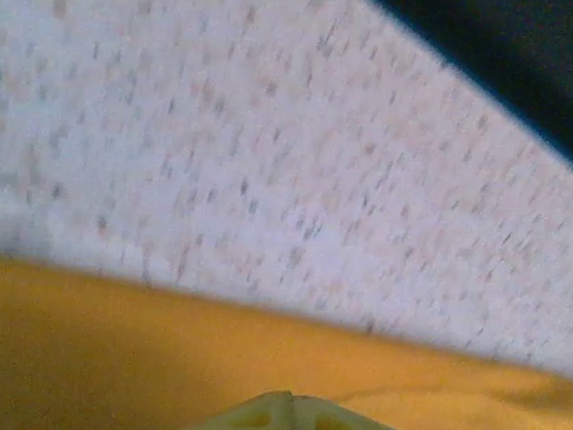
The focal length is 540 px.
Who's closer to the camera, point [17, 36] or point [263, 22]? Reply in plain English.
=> Looks like point [17, 36].
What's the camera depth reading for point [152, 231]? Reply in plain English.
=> It's 151 millimeters away.
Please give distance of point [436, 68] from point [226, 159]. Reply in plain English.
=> roughly 95 millimeters
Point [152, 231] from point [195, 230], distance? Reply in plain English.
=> 13 millimeters or so.
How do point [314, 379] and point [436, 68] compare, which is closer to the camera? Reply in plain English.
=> Point [314, 379] is closer.
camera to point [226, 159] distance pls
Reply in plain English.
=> 163 millimeters or so.
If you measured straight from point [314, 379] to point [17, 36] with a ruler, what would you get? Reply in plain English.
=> It's about 130 millimeters.
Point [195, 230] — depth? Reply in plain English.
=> Maybe 157 millimeters.
